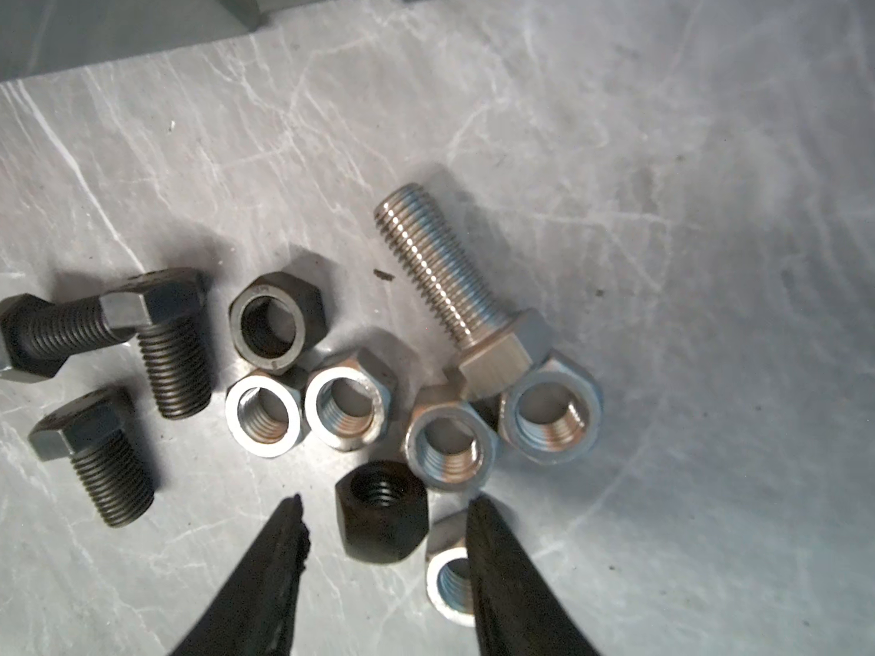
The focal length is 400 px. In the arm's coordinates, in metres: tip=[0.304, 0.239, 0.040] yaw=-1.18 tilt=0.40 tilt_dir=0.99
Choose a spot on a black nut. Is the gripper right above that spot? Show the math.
Black nut: pixel (380, 495)
Where the gripper would land: (385, 501)
Error right in the picture ≈ -0.004 m
Error up in the picture ≈ -0.006 m
Picture right, in the arm's axes = (cos(yaw), sin(yaw)) = (cos(-1.18), sin(-1.18)) = (0.381, -0.925)
Picture up, in the arm's axes = (-sin(yaw), cos(yaw)) = (0.925, 0.381)
Move = error right × picture right + error up × picture up = -0.004 × (0.381, -0.925) + (-0.006) × (0.925, 0.381) = (-0.007, 0.001) m
Goal = tip + move = (0.304, 0.239) + (-0.007, 0.001) = (0.297, 0.240) m
Distance to move = √((-0.007)² + 0.001²) = 0.007 m
Lined up (within 0.02 m)? 0.007 < 0.02, so yes
